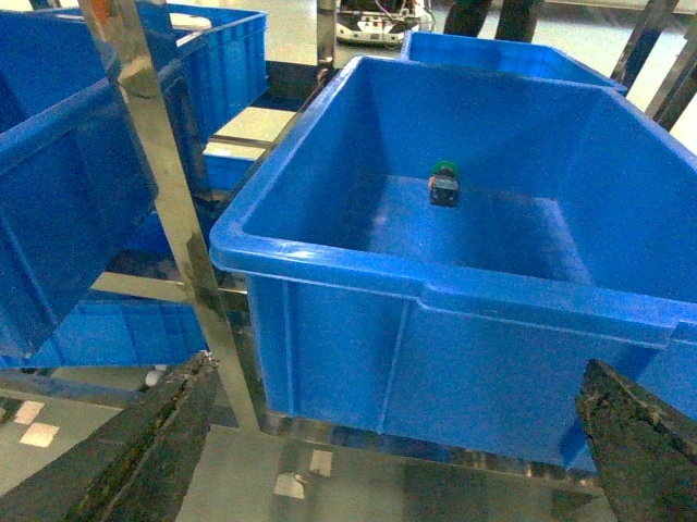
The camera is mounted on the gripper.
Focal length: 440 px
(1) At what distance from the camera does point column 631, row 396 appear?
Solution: 8.3 cm
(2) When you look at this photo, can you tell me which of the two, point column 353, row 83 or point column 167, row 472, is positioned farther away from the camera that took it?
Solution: point column 353, row 83
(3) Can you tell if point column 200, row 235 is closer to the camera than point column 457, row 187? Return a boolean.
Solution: true
